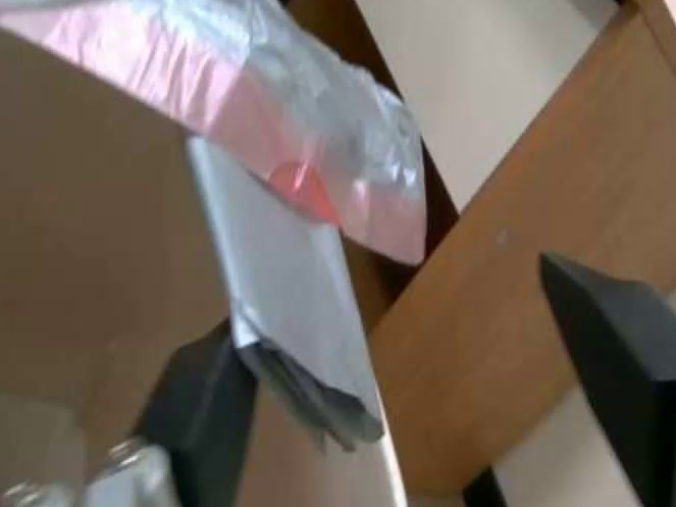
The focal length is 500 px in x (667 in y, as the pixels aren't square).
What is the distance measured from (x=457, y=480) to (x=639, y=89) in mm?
454

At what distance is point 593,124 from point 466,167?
0.09 metres

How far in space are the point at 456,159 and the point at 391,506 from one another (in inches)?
9.65

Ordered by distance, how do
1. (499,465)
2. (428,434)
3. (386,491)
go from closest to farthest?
(386,491) < (428,434) < (499,465)

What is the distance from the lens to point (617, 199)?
0.38 metres

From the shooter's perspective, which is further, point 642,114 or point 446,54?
point 446,54

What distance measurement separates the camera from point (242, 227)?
0.415 feet

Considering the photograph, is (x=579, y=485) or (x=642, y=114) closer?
(x=642, y=114)

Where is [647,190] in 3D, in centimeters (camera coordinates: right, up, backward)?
(25.7, 3.9, -38.8)

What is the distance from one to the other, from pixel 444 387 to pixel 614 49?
276 millimetres

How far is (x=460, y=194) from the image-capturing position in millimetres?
360

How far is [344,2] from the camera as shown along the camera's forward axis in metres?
0.65

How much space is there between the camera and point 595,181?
360 millimetres

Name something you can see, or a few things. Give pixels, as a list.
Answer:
- bag (282,286)

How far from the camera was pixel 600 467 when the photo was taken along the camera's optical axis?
55.2cm

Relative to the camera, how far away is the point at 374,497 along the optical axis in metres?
0.17

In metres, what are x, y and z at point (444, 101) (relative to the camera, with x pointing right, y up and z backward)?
(0.085, 0.092, -0.389)

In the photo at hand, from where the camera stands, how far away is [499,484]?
0.65 m
